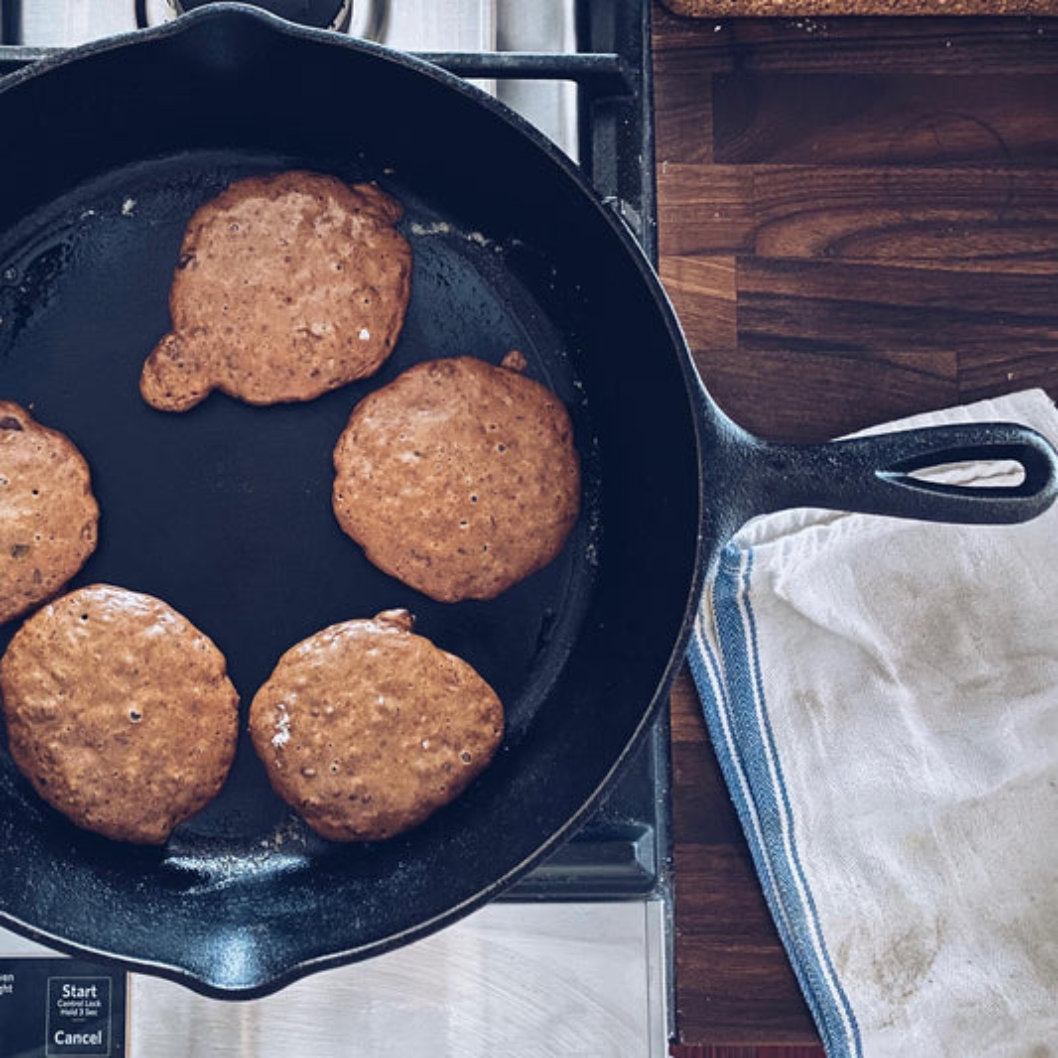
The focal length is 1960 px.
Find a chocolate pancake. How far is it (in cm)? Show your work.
Position in the image: (282, 292)
Edges: (143, 396), (399, 207)
Apparent span = sqrt((399 - 143)^2 + (396 - 207)^2) = 318 px
Physical span: about 10.6 cm
Depth = focal length * physical span / apparent span = 1960 * 10.6 / 318 = 65.3 cm
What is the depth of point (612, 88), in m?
0.622
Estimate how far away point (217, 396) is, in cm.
66.1
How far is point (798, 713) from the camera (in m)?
0.671
